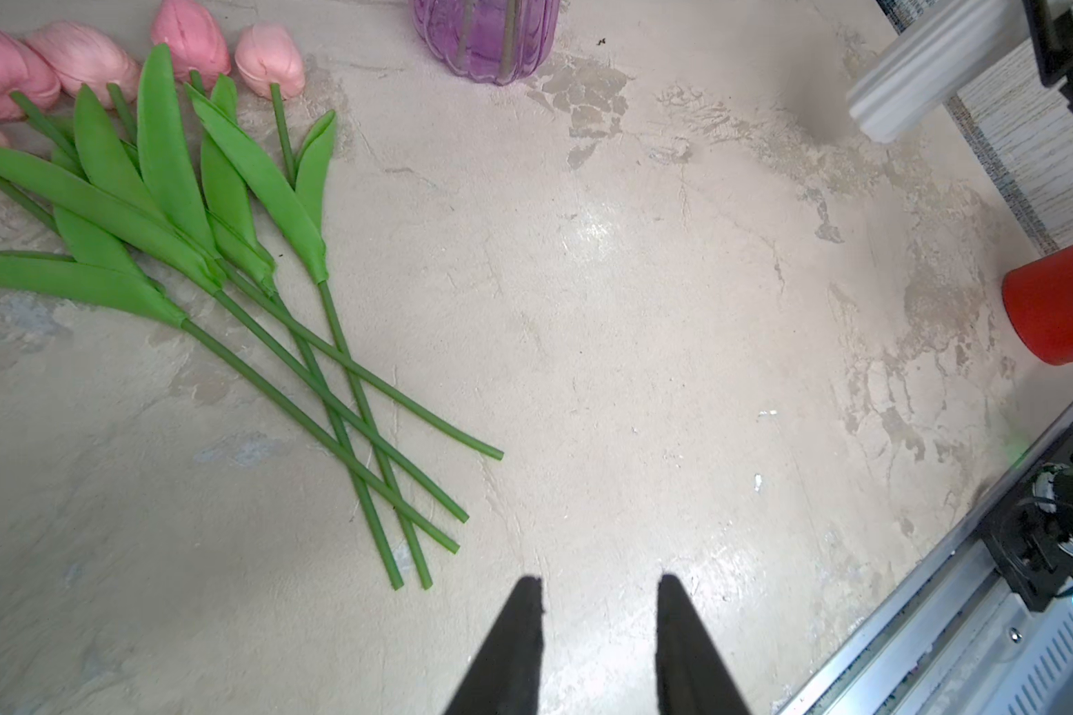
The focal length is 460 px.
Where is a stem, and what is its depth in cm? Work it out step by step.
Pixel: (191, 328)
Edge pixels: (184, 321), (457, 550)
Size in the image = sqrt((457 - 184)**2 + (550 - 321)**2) = 356 px
True size ~ 17.6 cm
Distance from the camera = focal length * true size / size in the image = 460 * 17.6 / 356 = 22.7 cm
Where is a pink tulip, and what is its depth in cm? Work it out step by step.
Pixel: (186, 27)
Edge pixels: (171, 50), (215, 20)
Size in the image = sqrt((215 - 171)**2 + (50 - 20)**2) = 53 px
True size ~ 2.9 cm
Distance from the camera = focal length * true size / size in the image = 460 * 2.9 / 53 = 25.2 cm
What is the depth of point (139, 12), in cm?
28.3
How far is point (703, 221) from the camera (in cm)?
38.5
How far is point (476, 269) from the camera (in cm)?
30.3
